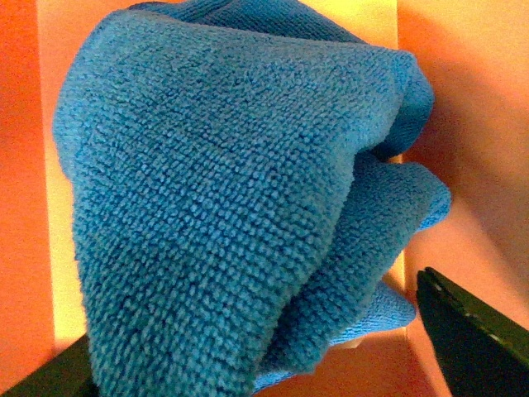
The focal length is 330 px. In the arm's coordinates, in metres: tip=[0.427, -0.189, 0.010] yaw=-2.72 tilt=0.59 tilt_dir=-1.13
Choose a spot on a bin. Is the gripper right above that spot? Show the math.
Bin: pixel (463, 99)
Going straight down, the gripper lands at: (290, 276)
Error right in the picture ≈ 0.072 m
Error up in the picture ≈ 0.068 m
Picture right, in the arm's axes = (cos(yaw), sin(yaw)) = (cos(-2.72), sin(-2.72)) = (-0.912, -0.409)
Picture up, in the arm's axes = (-sin(yaw), cos(yaw)) = (0.409, -0.912)
Move = error right * picture right + error up * picture up = 0.072 * (-0.912, -0.409) + 0.068 * (0.409, -0.912) = (-0.038, -0.091) m
New position = tip + move = (0.427, -0.189) + (-0.038, -0.091) = (0.389, -0.280) m
Length of the move = sqrt((-0.038)^2 + (-0.091)^2) = 0.099 m
Lined up (within 0.02 m)? 0.099 >= 0.02, so no
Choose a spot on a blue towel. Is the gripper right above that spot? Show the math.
Blue towel: pixel (223, 182)
Going straight down, the gripper lands at: (290, 276)
Error right in the picture ≈ -0.017 m
Error up in the picture ≈ 0.024 m
Picture right, in the arm's axes = (cos(yaw), sin(yaw)) = (cos(-2.72), sin(-2.72)) = (-0.912, -0.409)
Picture up, in the arm's axes = (-sin(yaw), cos(yaw)) = (0.409, -0.912)
Move = error right * picture right + error up * picture up = -0.017 * (-0.912, -0.409) + 0.024 * (0.409, -0.912) = (0.025, -0.015) m
New position = tip + move = (0.427, -0.189) + (0.025, -0.015) = (0.452, -0.204) m
Length of the move = sqrt(0.025^2 + (-0.015)^2) = 0.029 m
Lined up (within 0.02 m)? 0.029 >= 0.02, so no
